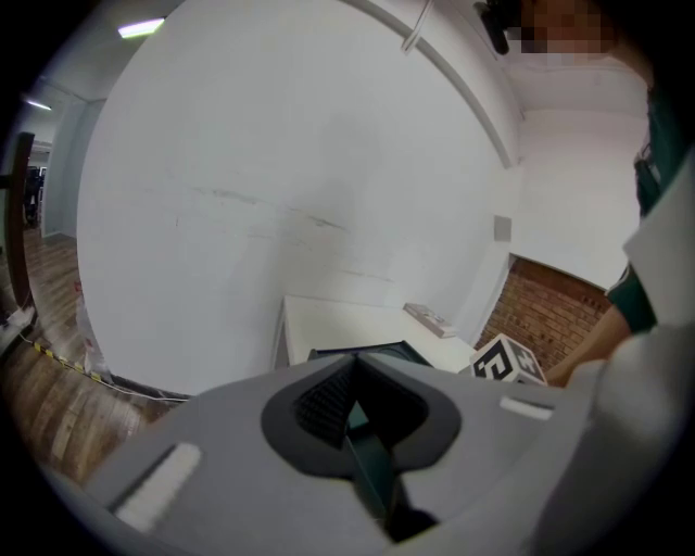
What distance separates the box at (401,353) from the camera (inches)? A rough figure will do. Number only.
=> 13
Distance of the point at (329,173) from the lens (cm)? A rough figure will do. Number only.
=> 48
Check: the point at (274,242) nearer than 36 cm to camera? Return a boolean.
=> False
